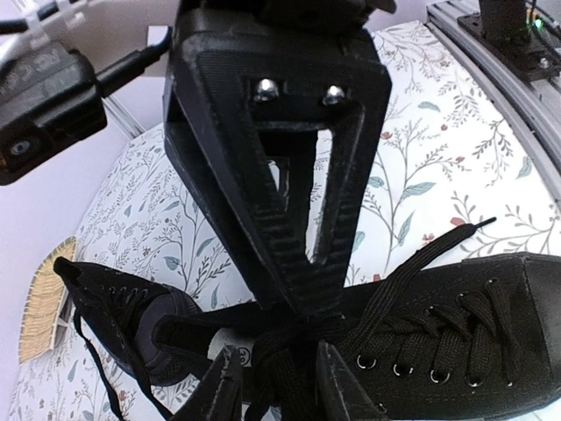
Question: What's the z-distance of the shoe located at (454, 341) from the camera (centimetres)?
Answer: Estimated at 10.0cm.

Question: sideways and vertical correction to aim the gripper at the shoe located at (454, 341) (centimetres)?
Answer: 7.2cm to the right and 0.6cm down, roughly.

